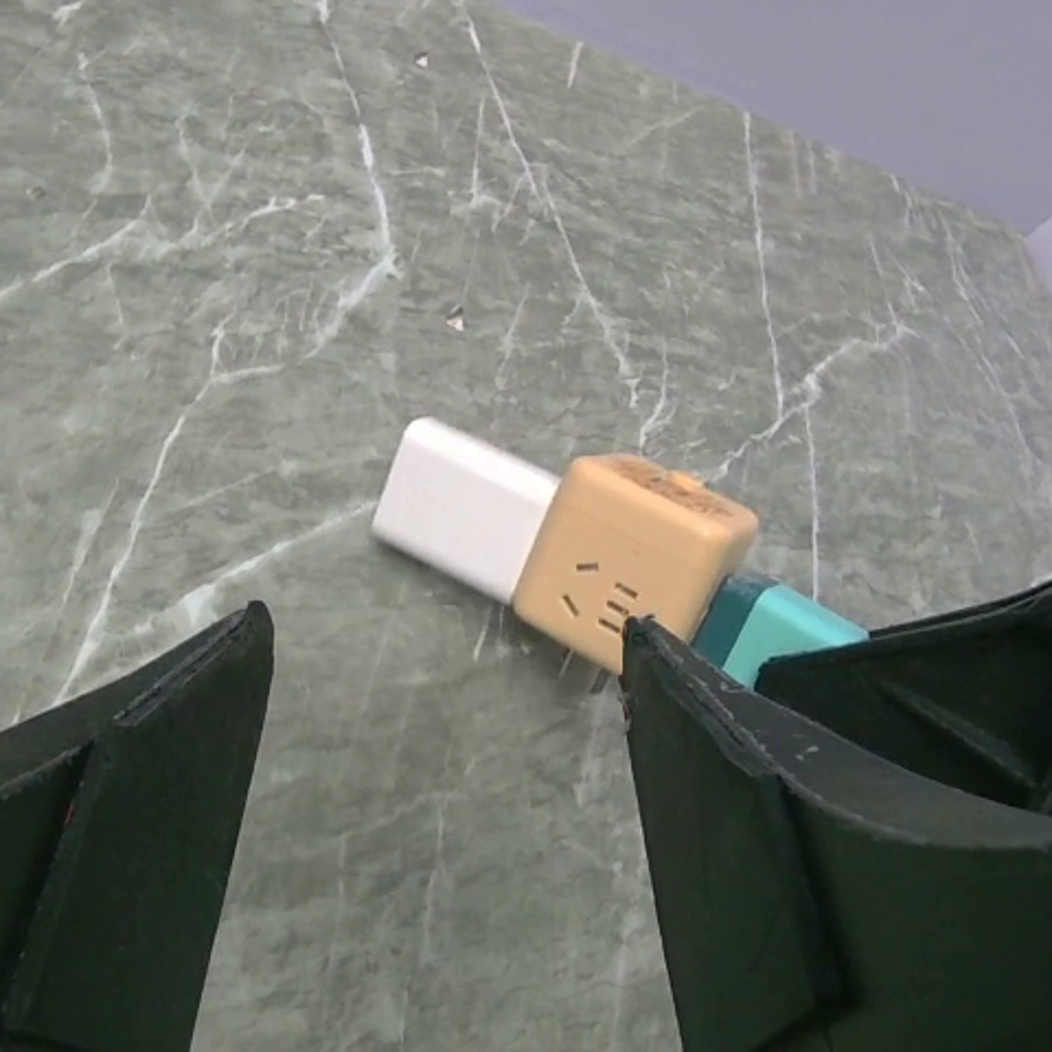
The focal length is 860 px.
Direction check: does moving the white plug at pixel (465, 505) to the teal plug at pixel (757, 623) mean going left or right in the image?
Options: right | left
right
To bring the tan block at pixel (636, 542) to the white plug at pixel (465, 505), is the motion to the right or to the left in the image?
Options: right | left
left
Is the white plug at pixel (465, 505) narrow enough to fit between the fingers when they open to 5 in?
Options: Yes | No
Yes
